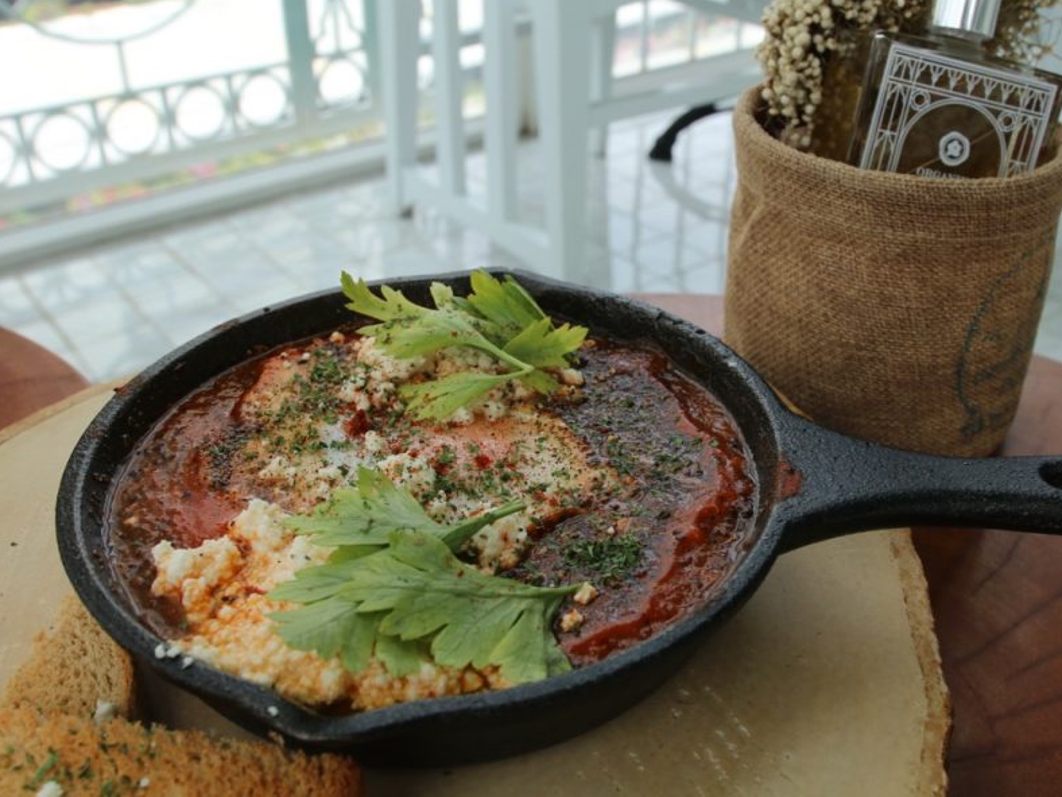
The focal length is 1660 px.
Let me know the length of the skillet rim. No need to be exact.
~160 mm.

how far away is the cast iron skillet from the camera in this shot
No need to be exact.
~391 mm.

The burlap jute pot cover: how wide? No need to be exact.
~95 mm.

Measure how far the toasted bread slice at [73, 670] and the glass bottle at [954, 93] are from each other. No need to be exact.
~279 mm.

